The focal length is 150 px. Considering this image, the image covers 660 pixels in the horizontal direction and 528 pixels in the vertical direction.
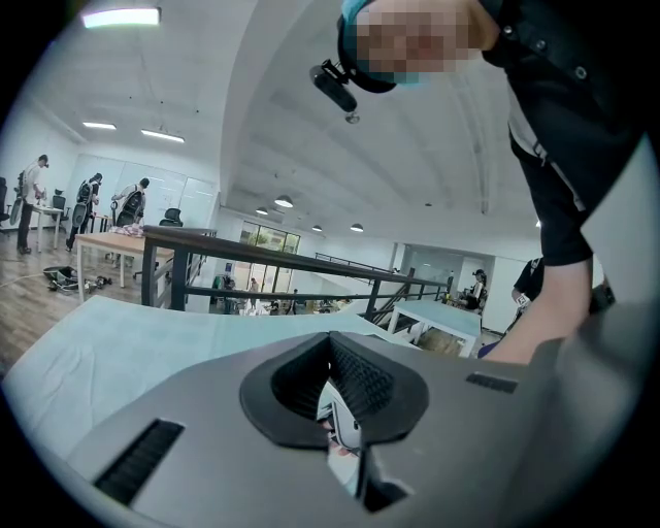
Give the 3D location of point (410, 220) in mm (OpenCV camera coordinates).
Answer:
(2904, -1366, 4967)

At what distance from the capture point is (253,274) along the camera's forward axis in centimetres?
599.7

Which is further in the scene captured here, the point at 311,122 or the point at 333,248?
the point at 333,248

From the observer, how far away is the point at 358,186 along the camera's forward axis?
4448mm

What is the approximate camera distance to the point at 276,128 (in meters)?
2.569

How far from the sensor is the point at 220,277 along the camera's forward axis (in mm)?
5493

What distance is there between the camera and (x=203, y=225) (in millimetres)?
3508

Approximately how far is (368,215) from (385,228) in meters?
0.927

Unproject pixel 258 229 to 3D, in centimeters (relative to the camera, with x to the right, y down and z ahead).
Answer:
(-289.3, -122.9, 604.4)

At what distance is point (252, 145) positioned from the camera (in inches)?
123.17

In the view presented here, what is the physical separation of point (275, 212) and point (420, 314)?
6.343m

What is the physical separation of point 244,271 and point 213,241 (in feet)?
20.299

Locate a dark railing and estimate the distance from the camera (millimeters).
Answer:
(258, 273), 6079 millimeters

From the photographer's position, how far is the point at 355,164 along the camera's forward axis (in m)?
3.476

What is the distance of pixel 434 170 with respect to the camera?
2860 millimetres

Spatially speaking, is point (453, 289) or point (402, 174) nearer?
point (402, 174)

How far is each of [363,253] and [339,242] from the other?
1.131 m

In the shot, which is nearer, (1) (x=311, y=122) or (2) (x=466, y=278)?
(1) (x=311, y=122)
